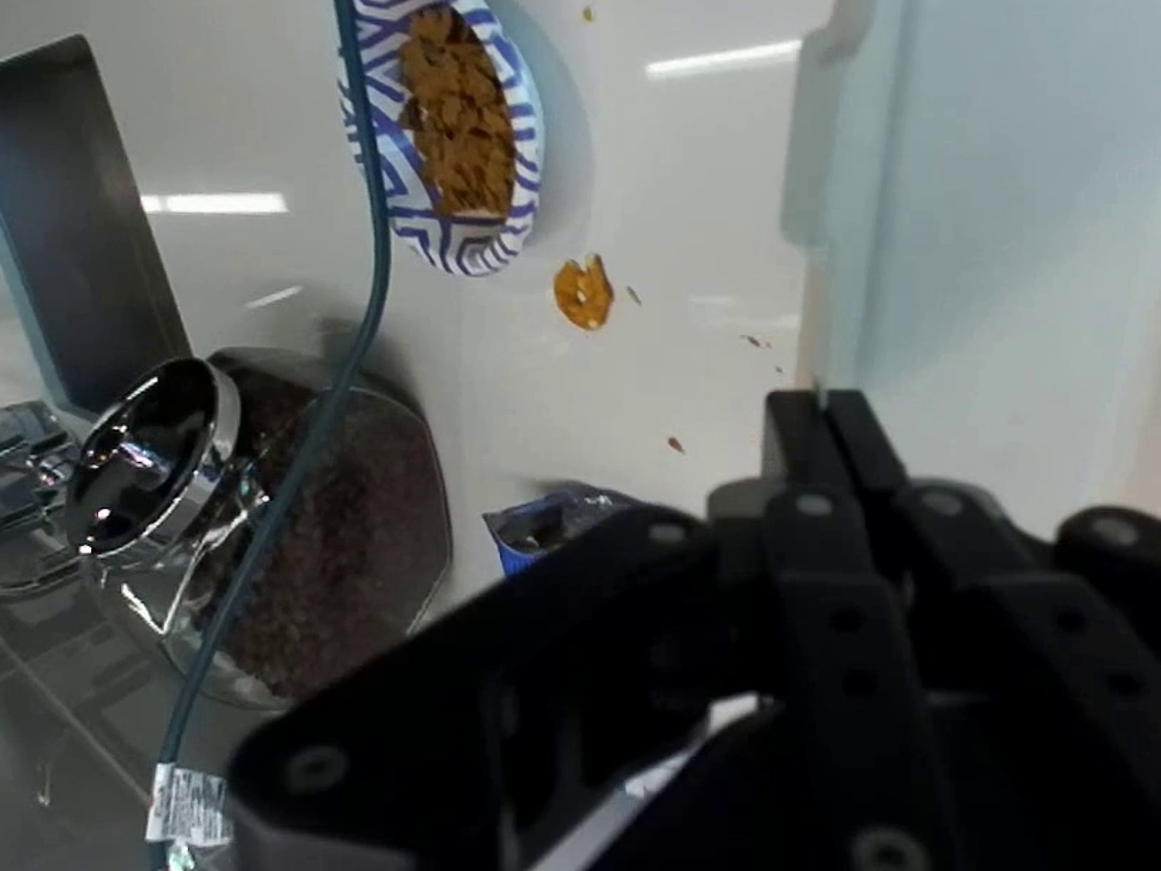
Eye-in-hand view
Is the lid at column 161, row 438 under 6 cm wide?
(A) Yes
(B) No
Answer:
B
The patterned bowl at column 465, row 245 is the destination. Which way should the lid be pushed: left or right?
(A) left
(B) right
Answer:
B
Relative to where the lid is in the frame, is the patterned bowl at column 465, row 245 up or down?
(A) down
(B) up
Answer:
B
